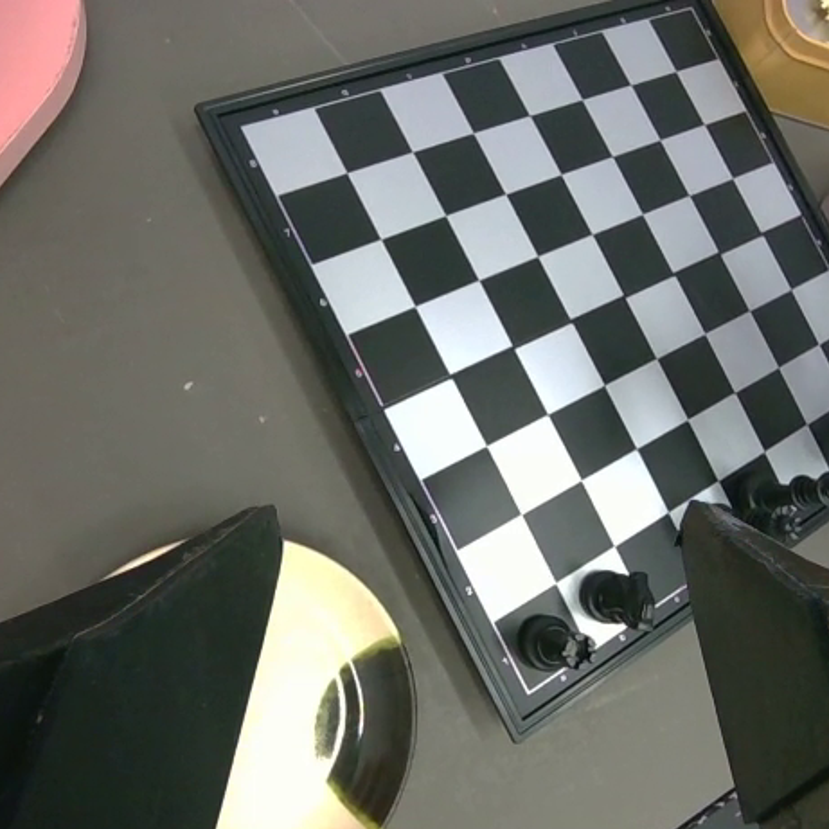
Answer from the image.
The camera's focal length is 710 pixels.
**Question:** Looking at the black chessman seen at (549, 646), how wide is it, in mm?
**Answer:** 22 millimeters

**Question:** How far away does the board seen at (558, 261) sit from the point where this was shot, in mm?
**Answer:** 357 millimeters

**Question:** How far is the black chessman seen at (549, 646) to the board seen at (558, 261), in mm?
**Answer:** 187 millimeters

